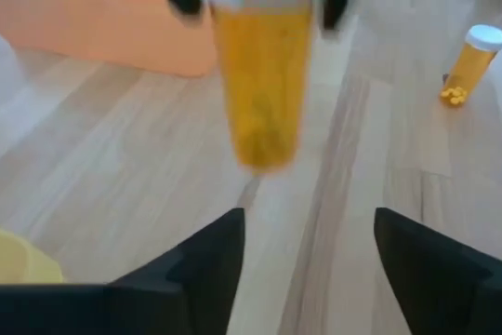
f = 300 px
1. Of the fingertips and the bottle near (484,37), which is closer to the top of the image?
The bottle near (484,37)
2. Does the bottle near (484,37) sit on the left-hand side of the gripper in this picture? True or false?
False
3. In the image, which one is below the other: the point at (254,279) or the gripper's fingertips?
The point at (254,279)
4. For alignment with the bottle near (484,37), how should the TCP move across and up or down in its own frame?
Right by 13.8 cm / up by 7.2 cm
